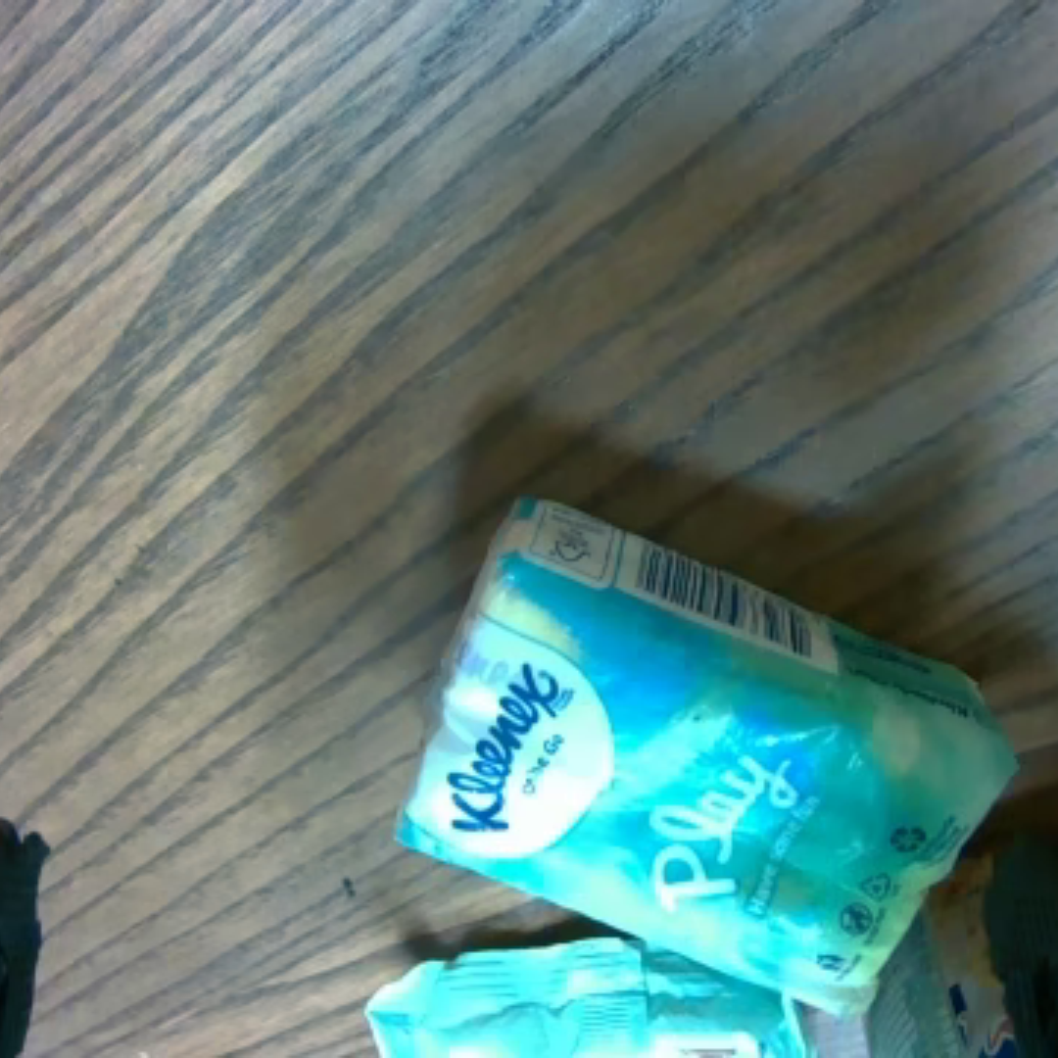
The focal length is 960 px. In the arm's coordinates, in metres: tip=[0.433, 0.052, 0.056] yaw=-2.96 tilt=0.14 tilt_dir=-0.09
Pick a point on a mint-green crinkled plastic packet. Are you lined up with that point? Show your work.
Mint-green crinkled plastic packet: at (709, 768)
Spot straight below the gripper: (569, 690)
Offset right in the picture ≈ 0.019 m
Offset up in the picture ≈ -0.010 m
Picture right, in the arm's axes = (cos(yaw), sin(yaw)) = (cos(-2.96), sin(-2.96)) = (-0.984, -0.181)
Picture up, in the arm's axes = (-sin(yaw), cos(yaw)) = (0.181, -0.984)
Move = offset right × picture right + offset up × picture up = 0.019 × (-0.984, -0.181) + (-0.010) × (0.181, -0.984) = (-0.021, 0.006) m
Goal = tip + move = (0.433, 0.052) + (-0.021, 0.006) = (0.412, 0.058) m
Distance to move = √((-0.021)² + 0.006²) = 0.022 m
Lined up (within 0.02 m)? 0.022 ≥ 0.02, so no
